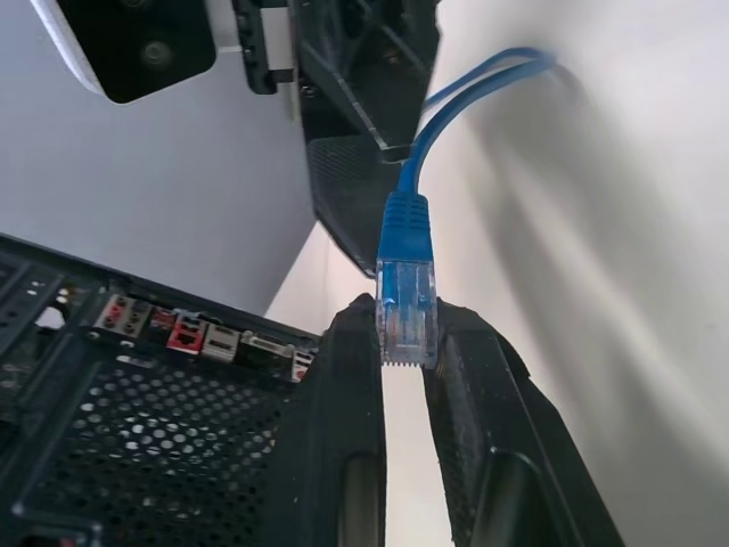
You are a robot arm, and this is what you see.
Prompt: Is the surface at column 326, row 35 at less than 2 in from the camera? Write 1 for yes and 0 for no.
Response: 0

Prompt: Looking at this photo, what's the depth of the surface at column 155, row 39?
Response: 5.1 in

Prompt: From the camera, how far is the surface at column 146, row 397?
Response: 9.1 in

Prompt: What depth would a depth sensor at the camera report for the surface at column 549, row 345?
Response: 6.4 in

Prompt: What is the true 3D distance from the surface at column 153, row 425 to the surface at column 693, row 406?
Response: 8.7 in

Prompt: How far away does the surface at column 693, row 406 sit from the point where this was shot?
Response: 4.5 in

